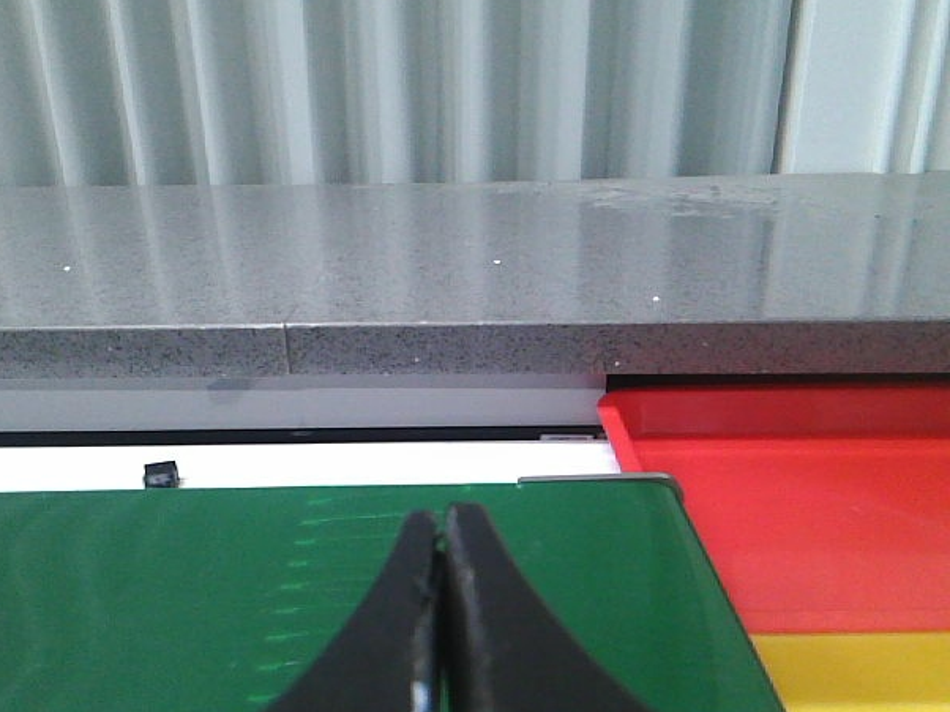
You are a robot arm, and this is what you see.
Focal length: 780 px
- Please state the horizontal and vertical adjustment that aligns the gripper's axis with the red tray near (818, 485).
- Right by 23.1 centimeters, down by 17.7 centimeters.
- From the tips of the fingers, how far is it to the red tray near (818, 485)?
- Roughly 44.3 centimeters.
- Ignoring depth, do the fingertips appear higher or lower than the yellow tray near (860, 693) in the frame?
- Higher.
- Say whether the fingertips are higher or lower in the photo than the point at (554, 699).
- Higher.
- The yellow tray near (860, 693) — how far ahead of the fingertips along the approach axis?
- Roughly 16.2 centimeters.
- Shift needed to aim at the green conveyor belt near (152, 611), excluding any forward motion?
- Left by 11.5 centimeters, down by 12.7 centimeters.
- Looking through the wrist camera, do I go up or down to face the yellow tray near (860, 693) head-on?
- Down.
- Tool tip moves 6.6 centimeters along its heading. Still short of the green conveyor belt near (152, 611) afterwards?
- Yes.
